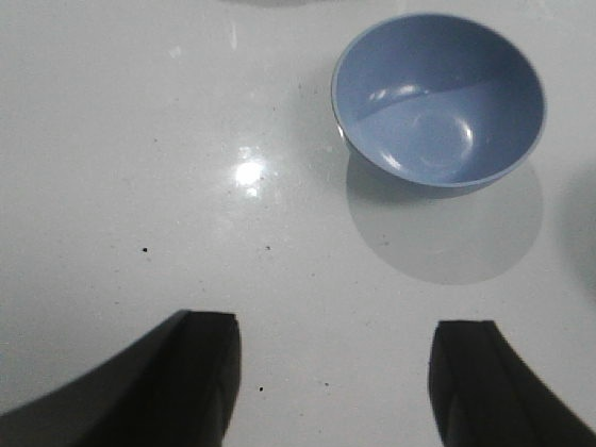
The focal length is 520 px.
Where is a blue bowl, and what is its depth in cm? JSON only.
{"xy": [439, 100], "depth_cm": 38.4}
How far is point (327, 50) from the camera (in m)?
0.41
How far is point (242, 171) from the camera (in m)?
0.36
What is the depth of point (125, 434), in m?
0.08
